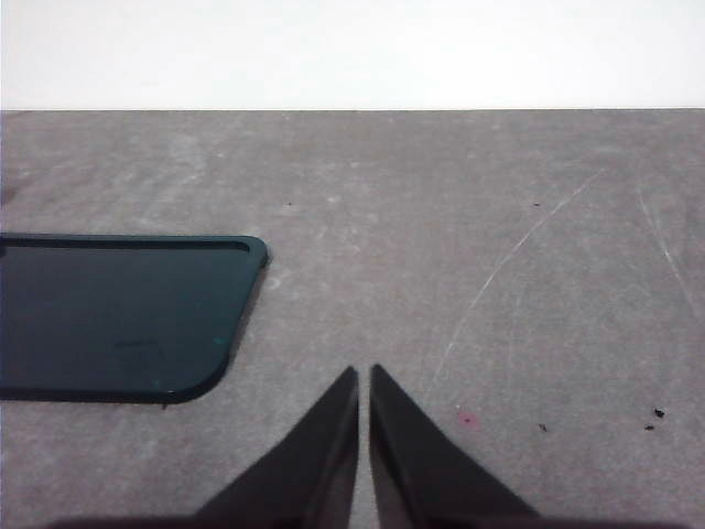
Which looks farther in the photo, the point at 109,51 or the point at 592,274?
the point at 109,51

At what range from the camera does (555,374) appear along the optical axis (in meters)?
0.277

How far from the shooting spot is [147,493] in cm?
22.2

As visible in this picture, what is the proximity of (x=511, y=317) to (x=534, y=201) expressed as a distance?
0.577 feet

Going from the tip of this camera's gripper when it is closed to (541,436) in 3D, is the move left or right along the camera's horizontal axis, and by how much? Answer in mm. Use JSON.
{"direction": "right", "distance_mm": 87}

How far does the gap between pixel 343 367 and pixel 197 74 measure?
0.539 metres

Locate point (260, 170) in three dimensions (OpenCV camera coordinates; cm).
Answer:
(-10.6, -9.8, 52.3)

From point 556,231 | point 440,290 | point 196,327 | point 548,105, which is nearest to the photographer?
point 196,327

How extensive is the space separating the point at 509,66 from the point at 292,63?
283 mm

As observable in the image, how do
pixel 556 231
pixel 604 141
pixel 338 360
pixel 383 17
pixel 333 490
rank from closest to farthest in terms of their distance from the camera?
pixel 333 490 < pixel 338 360 < pixel 556 231 < pixel 604 141 < pixel 383 17

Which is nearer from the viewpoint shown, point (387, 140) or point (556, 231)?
point (556, 231)

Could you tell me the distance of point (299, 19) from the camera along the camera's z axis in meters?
0.627

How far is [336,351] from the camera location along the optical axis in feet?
0.970

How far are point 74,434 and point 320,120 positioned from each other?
0.498 m

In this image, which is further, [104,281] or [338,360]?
[104,281]

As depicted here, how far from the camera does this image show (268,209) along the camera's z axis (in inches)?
17.64

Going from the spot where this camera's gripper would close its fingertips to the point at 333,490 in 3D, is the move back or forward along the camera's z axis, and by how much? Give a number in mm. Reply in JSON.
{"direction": "back", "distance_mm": 40}

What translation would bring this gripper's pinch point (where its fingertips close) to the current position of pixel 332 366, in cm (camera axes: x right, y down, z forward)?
(-1.8, 3.0, 16.2)

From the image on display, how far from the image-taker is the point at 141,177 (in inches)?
20.08

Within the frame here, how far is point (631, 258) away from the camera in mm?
372

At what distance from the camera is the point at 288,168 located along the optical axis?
1.731 feet

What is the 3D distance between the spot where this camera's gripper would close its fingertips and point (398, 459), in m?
0.043

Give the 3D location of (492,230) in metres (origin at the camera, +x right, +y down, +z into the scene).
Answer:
(0.109, -0.027, 0.411)

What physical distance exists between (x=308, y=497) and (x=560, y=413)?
218 mm

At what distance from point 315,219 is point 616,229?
24.9cm

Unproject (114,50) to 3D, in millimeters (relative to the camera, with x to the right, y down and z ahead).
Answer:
(-325, -281, 657)

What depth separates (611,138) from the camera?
1.917ft
